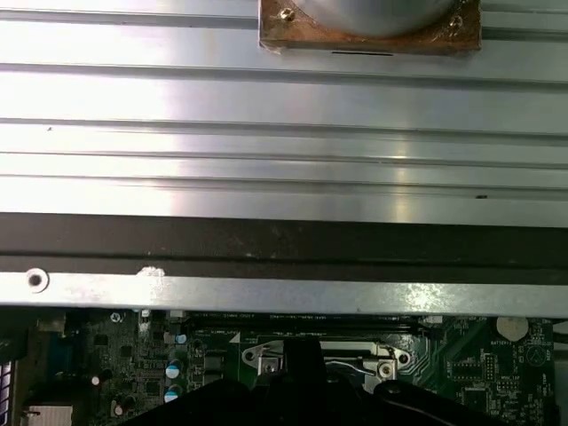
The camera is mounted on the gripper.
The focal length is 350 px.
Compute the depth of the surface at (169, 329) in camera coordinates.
200 mm
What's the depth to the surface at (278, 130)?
252 mm
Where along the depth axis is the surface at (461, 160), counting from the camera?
255 mm
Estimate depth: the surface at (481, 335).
218 mm
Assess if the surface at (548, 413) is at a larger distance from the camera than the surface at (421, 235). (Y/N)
Y
